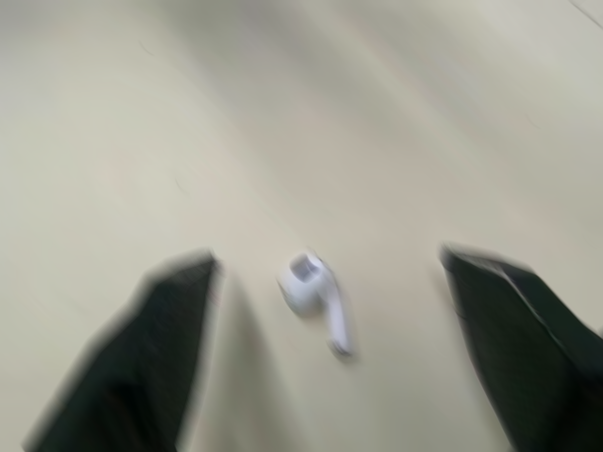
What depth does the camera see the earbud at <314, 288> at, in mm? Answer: about 111 millimeters
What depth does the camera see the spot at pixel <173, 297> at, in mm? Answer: about 70 millimeters
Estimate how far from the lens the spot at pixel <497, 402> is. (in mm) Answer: about 75 millimeters
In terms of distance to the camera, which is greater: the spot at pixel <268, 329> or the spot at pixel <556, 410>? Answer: the spot at pixel <268, 329>
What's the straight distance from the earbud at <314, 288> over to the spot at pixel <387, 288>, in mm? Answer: about 24 millimeters
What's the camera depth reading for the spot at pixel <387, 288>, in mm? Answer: about 116 millimeters
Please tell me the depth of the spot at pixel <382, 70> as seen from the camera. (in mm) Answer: about 169 millimeters
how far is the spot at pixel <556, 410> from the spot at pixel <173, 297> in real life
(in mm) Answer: about 70 millimeters
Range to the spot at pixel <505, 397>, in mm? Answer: about 72 millimeters
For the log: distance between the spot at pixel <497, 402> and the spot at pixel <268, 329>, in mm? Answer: about 63 millimeters
